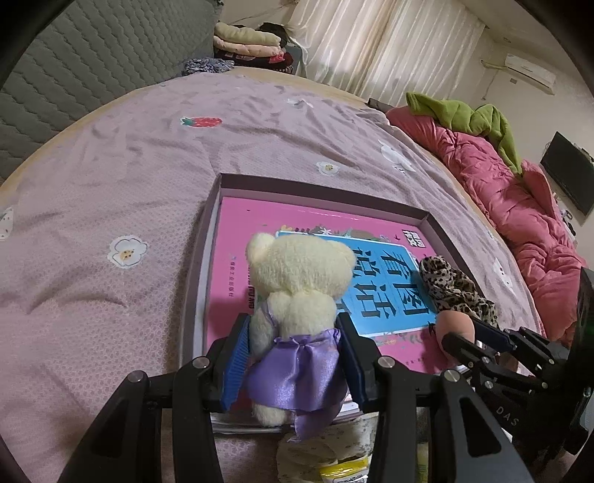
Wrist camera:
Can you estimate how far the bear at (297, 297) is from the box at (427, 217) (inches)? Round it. About 12in apart.
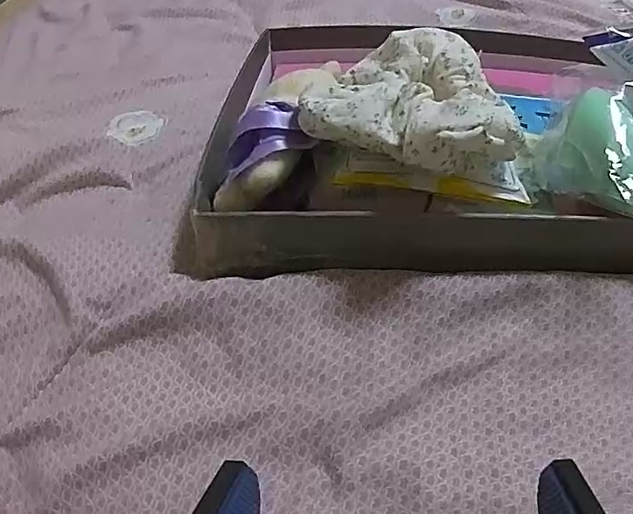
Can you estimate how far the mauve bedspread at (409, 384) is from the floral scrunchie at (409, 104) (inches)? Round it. About 4in apart.
